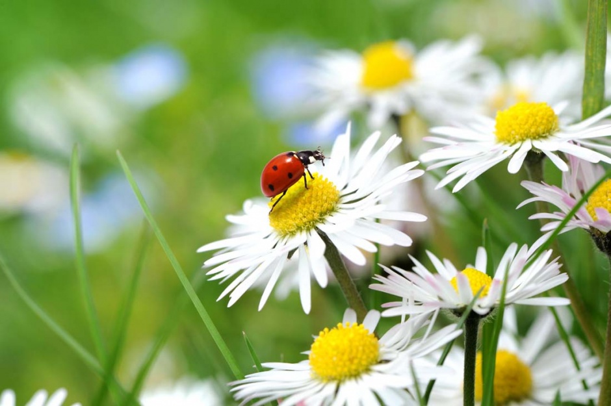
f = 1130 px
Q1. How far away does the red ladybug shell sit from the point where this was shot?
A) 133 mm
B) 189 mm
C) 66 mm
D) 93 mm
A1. A) 133 mm

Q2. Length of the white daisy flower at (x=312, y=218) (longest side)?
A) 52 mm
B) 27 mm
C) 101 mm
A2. B) 27 mm

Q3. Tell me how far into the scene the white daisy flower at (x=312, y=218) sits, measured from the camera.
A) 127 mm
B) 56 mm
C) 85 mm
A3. A) 127 mm

